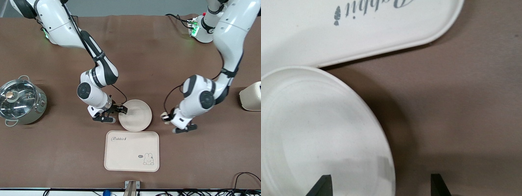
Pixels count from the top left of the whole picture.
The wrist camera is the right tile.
What's the approach-axis offset to the tray at (334, 36) from the fingertips? [inches]
1.0

Is the plate at (309, 139) within 2 inches of the gripper's line of approach? Answer yes or no.
No.

How far is it, along the gripper's heading, from the fingertips to the plate at (309, 139)? [inches]
2.0

